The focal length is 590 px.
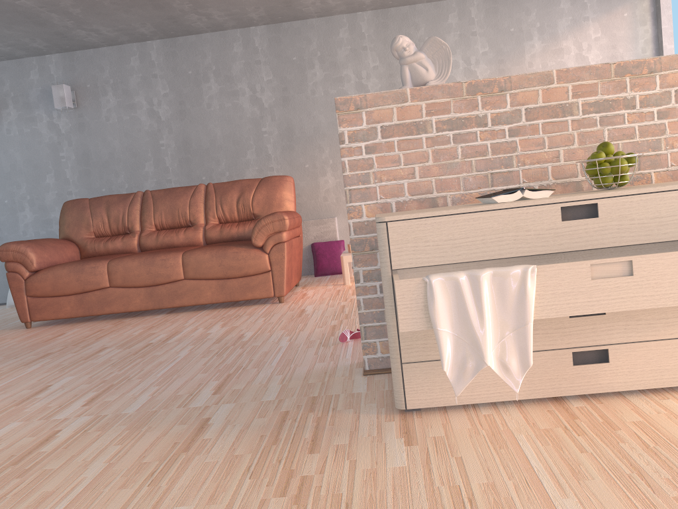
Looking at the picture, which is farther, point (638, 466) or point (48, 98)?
point (48, 98)

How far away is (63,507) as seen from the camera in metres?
1.45

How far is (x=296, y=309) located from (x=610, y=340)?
7.99ft

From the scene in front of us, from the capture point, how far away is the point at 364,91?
5736 mm

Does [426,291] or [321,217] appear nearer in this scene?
[426,291]

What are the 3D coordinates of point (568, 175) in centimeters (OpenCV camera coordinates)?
(84, -29, 214)

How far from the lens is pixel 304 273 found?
577 centimetres

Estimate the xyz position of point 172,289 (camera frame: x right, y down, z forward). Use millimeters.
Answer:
(-1207, 257, 4255)

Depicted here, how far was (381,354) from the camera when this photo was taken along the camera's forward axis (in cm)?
225

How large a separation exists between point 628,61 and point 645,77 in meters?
0.08

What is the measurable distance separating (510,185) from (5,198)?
567 centimetres

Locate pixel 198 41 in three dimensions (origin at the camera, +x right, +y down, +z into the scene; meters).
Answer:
(-1.38, -2.10, 5.80)

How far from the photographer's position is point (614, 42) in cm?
554

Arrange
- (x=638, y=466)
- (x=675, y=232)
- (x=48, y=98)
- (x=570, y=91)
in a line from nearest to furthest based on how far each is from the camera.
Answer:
(x=638, y=466), (x=675, y=232), (x=570, y=91), (x=48, y=98)

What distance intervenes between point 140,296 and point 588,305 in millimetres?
3457

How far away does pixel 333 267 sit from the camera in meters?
5.54

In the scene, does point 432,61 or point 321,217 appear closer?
point 432,61

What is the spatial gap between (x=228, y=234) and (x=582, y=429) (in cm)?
362

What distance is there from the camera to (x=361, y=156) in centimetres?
219

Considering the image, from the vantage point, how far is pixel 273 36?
5.74m

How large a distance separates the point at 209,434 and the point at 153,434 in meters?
0.20

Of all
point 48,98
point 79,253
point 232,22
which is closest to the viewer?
point 79,253

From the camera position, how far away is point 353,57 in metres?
5.71
